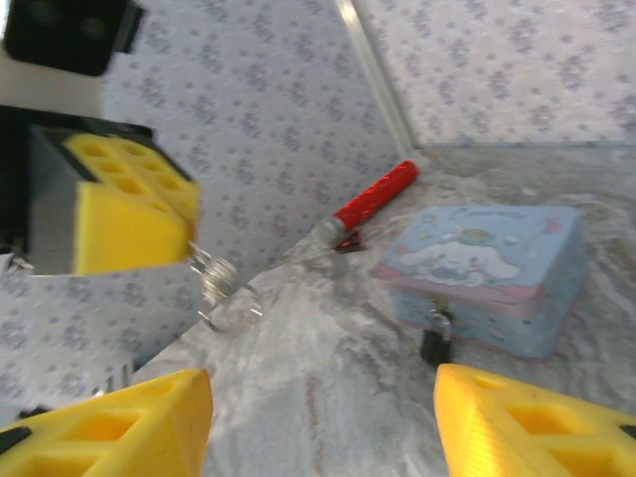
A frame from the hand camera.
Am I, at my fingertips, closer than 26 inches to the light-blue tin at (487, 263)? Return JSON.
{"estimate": true}
